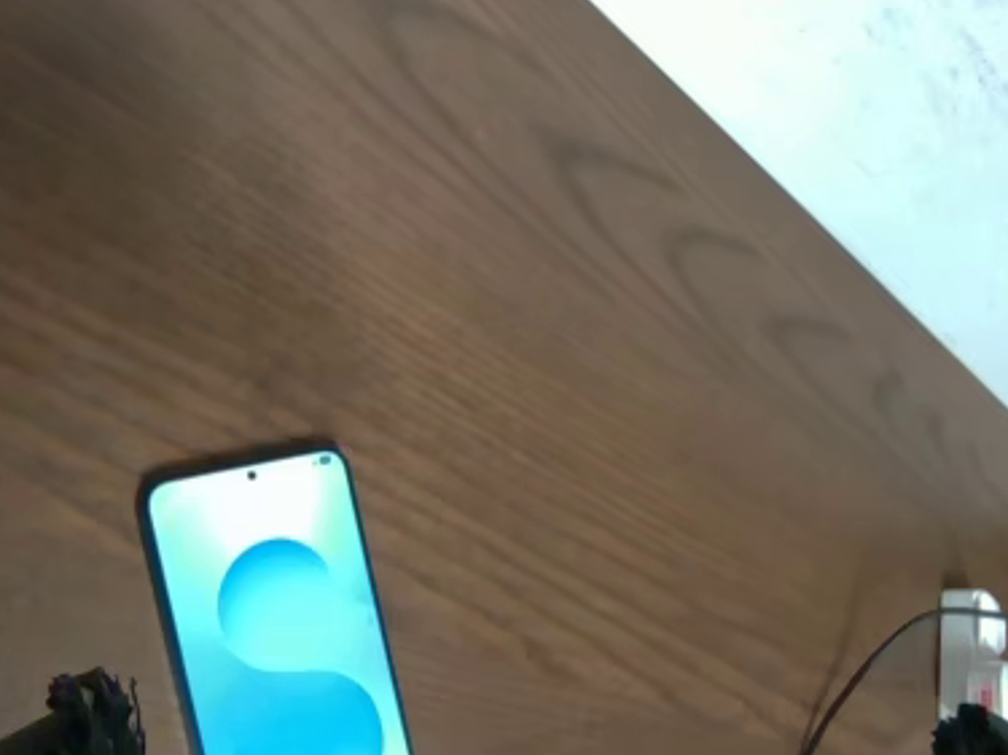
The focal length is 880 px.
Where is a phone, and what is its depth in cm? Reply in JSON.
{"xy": [248, 517], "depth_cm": 29.4}
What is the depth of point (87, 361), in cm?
27.4
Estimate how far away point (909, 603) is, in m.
0.631
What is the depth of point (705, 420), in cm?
49.1
